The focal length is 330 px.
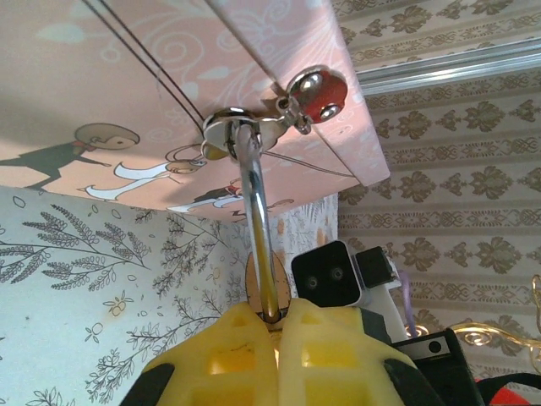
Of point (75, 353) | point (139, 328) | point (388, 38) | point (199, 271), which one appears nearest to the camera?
point (75, 353)

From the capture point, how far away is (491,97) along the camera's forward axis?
673 millimetres

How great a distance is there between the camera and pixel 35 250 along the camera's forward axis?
0.447ft

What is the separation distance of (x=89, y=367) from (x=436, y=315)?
631 mm

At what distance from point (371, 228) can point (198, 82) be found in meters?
0.687

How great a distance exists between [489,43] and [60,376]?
2.751 ft

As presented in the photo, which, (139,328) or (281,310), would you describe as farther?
(139,328)

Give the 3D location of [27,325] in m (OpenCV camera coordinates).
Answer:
(-0.100, 0.049, 0.132)

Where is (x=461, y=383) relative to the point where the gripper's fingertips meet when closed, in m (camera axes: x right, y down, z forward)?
(0.082, 0.046, 0.052)

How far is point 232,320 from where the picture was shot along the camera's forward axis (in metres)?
0.081

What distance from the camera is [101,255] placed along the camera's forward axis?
0.544 ft

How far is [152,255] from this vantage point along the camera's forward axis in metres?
0.199

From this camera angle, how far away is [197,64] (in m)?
0.060

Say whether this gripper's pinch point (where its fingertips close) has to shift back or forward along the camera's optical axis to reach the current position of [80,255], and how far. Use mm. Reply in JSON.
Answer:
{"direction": "forward", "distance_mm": 61}

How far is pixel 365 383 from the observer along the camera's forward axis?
5.8 centimetres

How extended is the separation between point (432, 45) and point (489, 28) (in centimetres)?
9.7

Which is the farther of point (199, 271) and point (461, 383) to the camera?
point (199, 271)

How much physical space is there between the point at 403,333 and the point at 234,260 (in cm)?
15.0

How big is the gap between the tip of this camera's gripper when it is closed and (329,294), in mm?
119

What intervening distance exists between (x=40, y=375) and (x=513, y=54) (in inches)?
33.88

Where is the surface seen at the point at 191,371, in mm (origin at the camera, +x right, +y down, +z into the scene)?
(-15, 31, 61)

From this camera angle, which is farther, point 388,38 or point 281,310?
point 388,38

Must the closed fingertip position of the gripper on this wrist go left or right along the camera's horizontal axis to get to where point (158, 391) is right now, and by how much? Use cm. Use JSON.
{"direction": "left", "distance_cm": 2.1}

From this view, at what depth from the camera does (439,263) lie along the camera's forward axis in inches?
25.31

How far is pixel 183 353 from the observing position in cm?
6.8

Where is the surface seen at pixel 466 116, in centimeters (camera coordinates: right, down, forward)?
(40.4, -18.3, 68.4)

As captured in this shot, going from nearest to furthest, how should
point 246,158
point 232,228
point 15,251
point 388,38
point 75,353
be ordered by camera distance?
point 246,158 → point 15,251 → point 75,353 → point 232,228 → point 388,38
